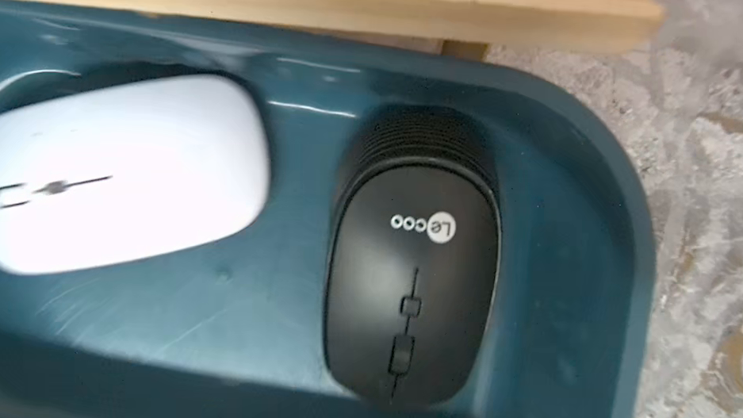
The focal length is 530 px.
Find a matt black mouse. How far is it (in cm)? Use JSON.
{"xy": [414, 211], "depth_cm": 17.8}
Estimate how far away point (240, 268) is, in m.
0.21
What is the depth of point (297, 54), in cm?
14.6
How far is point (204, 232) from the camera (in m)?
0.19
